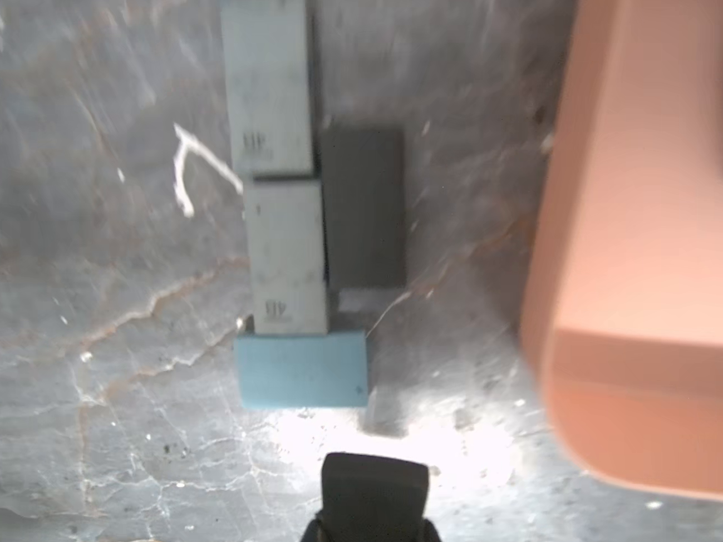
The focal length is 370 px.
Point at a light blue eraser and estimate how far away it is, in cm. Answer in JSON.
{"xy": [303, 370], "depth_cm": 12.6}
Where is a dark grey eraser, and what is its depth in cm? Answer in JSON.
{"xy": [362, 152], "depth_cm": 11.2}
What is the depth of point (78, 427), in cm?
14.6
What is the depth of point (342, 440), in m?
0.141
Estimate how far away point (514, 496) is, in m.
0.142
